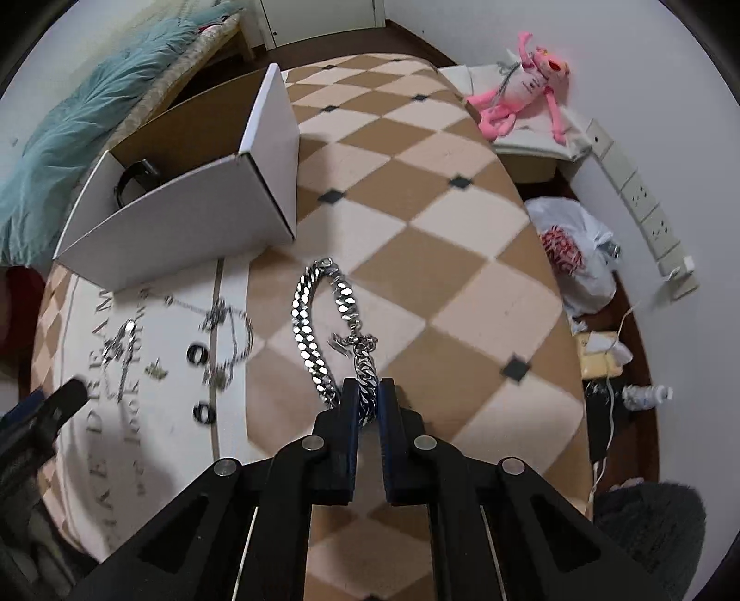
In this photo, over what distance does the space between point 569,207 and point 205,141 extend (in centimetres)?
67.7

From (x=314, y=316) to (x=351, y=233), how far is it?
53mm

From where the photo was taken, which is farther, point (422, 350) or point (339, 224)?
point (339, 224)

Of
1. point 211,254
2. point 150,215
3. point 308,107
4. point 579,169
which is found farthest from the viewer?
point 579,169

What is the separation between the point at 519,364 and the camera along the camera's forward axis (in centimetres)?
12.4

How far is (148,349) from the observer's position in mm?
149

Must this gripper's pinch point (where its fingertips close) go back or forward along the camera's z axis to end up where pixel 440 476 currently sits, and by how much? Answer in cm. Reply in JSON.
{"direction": "back", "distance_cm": 6.8}

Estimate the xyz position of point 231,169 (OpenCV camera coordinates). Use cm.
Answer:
(-5.8, -6.2, 10.0)

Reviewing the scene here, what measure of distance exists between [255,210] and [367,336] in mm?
85

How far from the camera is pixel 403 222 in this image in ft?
0.52

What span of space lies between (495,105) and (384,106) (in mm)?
567

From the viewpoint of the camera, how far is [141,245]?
0.13m

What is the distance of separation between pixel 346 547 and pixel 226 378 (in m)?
0.11

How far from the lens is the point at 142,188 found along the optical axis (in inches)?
7.75

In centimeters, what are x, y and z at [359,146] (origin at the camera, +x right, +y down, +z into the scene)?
(-0.6, -12.3, 18.4)

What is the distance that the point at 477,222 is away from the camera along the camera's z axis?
152 millimetres

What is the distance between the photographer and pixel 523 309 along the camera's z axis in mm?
133

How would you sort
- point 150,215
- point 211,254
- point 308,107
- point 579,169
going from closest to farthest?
point 150,215 → point 211,254 → point 308,107 → point 579,169

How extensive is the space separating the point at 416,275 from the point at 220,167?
0.355ft

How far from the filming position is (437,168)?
6.67 inches

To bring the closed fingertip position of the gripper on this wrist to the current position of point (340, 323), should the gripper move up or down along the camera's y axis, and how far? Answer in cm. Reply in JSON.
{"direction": "up", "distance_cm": 3.2}

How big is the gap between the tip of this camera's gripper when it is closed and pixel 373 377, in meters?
0.008

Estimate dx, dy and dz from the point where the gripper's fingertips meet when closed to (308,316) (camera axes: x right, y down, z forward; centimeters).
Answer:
(-3.1, -3.5, 1.5)

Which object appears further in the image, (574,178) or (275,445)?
(574,178)

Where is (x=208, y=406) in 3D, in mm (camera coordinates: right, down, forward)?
(-87, 50, 134)

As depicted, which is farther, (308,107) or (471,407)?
(308,107)

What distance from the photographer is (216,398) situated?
5.31 inches
